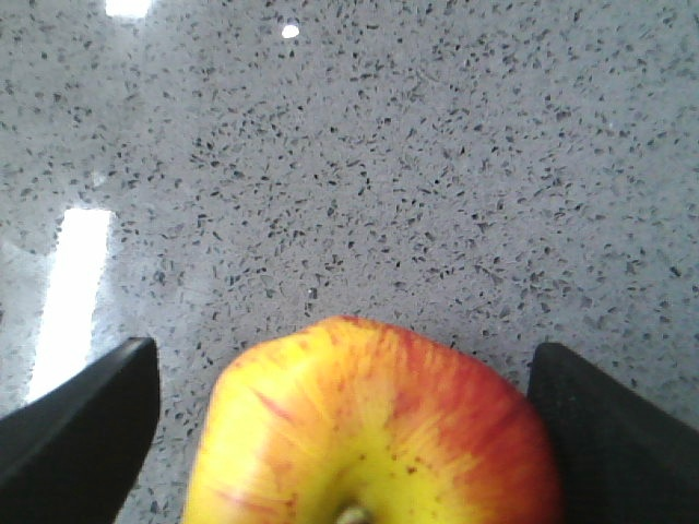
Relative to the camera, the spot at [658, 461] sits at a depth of 71 millimeters.
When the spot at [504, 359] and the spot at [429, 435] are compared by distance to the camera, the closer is the spot at [429, 435].
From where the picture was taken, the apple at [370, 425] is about 83 millimeters away.
